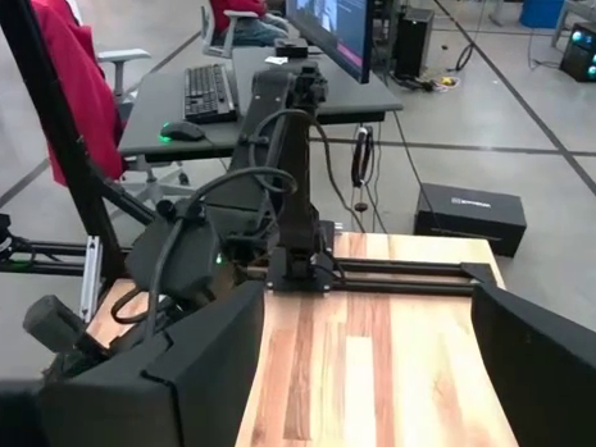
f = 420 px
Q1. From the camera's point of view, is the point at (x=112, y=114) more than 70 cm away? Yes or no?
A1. yes

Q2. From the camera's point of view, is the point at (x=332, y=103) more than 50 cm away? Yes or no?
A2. yes

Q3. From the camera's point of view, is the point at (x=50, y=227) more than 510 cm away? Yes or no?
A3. no

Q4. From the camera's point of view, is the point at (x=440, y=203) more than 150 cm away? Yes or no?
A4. yes

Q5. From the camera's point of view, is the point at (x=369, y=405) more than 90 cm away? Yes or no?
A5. no

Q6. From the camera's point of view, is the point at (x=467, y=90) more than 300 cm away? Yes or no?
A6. yes

